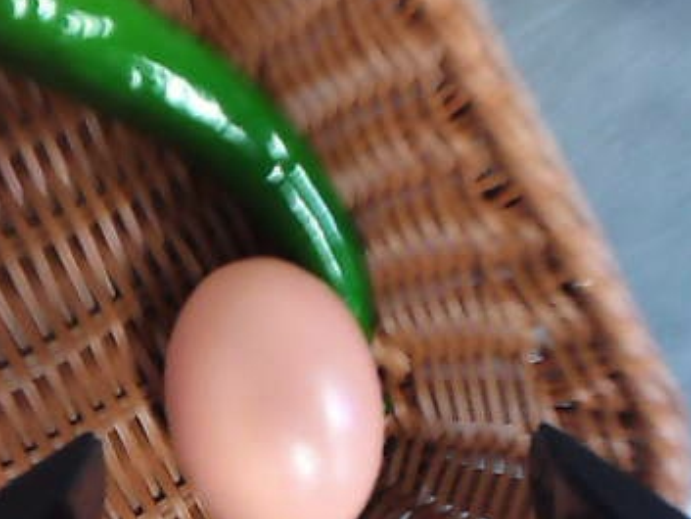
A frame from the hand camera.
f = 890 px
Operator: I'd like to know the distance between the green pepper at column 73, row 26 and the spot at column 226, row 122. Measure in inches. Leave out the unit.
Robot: 1.4
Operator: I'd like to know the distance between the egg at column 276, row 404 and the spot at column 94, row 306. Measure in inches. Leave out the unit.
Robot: 2.2
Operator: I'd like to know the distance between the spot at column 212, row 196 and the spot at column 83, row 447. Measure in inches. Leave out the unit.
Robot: 4.0
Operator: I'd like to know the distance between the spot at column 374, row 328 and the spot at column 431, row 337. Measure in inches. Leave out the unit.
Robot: 0.7
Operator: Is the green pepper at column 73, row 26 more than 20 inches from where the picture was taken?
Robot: no
